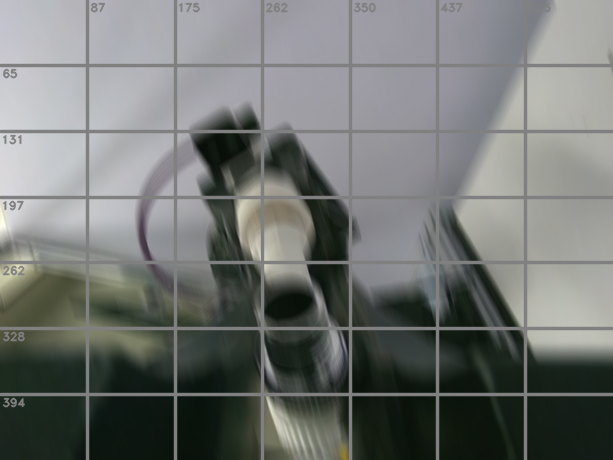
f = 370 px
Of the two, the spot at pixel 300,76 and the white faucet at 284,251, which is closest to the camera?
white faucet at 284,251
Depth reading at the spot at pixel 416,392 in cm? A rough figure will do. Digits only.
5
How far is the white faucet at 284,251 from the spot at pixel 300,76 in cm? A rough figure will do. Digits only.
58
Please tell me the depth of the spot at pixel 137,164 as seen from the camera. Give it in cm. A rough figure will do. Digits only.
74
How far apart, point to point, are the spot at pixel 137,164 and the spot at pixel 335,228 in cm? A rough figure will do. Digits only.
62
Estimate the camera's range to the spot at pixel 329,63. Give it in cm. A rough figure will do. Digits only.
63
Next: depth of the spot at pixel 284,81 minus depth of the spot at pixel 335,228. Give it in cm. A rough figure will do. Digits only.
40
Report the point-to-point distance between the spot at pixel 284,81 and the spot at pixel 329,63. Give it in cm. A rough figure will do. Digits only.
8
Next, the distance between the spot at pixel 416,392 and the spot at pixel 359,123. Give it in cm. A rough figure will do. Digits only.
67
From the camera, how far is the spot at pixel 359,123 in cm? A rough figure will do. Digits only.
68
